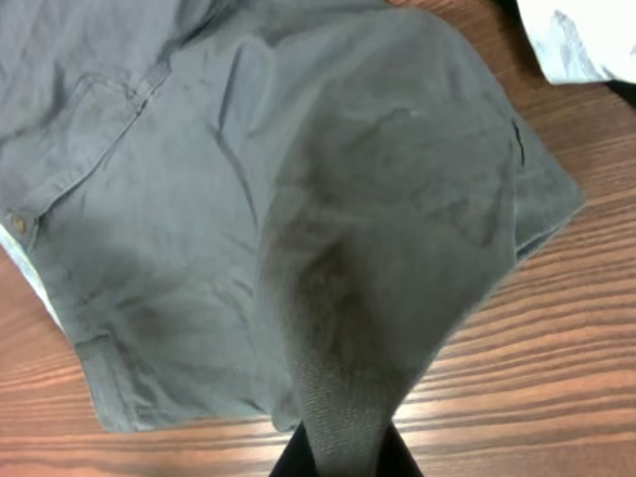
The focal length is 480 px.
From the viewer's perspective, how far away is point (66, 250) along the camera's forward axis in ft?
1.335

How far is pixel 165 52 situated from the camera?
1.039ft

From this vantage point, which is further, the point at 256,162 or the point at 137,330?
the point at 137,330

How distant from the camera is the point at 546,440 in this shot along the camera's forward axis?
294mm

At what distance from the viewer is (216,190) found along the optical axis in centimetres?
32.5

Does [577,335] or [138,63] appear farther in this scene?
[138,63]

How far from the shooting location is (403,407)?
0.330 meters

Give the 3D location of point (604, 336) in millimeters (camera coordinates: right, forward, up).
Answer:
(162, 262, -56)

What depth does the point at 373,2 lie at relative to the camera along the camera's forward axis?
0.847 feet

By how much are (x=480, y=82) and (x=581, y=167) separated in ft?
0.225

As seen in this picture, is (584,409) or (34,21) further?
(34,21)

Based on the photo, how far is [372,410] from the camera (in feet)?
0.274

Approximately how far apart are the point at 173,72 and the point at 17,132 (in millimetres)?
161

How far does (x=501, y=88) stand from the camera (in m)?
0.244

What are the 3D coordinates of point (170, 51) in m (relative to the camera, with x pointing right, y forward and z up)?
(-0.094, 0.315, 0.120)

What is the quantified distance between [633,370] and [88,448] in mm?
491

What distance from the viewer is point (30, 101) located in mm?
376

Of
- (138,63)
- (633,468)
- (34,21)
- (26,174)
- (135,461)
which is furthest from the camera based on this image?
(135,461)

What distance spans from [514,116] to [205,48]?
0.619 ft

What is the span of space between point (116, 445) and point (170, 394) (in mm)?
136

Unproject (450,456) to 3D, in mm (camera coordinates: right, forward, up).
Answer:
(93, 326, -152)

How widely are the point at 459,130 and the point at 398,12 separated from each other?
0.070 m

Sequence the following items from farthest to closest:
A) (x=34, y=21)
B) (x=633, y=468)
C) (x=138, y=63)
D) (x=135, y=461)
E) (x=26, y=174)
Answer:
(x=135, y=461)
(x=26, y=174)
(x=34, y=21)
(x=138, y=63)
(x=633, y=468)
